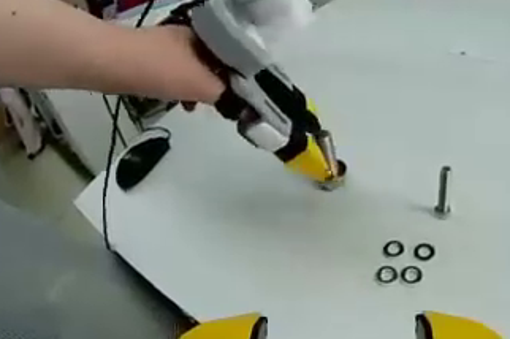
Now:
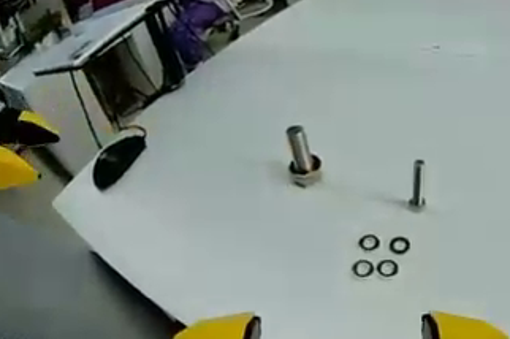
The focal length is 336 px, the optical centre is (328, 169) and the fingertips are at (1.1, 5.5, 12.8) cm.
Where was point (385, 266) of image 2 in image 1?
[409, 273]
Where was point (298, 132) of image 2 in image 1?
[325, 136]
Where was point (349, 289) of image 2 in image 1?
[371, 295]
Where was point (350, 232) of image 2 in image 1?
[375, 237]
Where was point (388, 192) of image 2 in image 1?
[414, 198]
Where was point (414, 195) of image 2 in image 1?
[439, 202]
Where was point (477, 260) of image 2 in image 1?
[501, 269]
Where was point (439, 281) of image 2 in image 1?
[463, 289]
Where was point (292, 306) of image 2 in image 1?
[312, 312]
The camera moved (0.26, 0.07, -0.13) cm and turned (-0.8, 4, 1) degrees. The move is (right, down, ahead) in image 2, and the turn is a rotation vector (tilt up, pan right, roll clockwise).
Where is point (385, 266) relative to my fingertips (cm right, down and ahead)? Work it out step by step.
Match in image 1: (409, 273)
Lens distortion: small
Corrected for the turn = (409, 273) rotated by (0.8, -4, -1) degrees = (386, 265)
Parallax in x = 386 - 385 = 1 px, too small to triangulate
Depth by eye ≈ 28.5 cm
Right of the camera ≈ 5.0 cm
Down from the camera ≈ 8.6 cm
Offset = (right, down, depth) - fingertips = (5.0, 8.6, 28.5) - (1.1, 5.5, 12.8) = (3.9, 3.1, 15.7) cm
Would the fingertips close on that exact spot? no
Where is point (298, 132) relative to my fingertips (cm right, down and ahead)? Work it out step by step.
Match in image 1: (325, 136)
Lens distortion: small
Corrected for the turn = (325, 136) rotated by (0.8, -4, -1) degrees = (301, 131)
Parallax in x = 301 - 298 = 3 px, too small to triangulate
Depth by eye ≈ 33.6 cm
Right of the camera = (x - centre x) × depth / focal length = (298 - 328) × 33.6 / 336 = -3.0 cm
Down from the camera = (y - centre y) × depth / focal length = (132 - 169) × 33.6 / 336 = -3.7 cm
Offset = (right, down, depth) - fingertips = (-3.0, -3.7, 33.6) - (1.1, 5.5, 12.8) = (-4.1, -9.2, 20.8) cm
Would the fingertips close on that exact spot? no
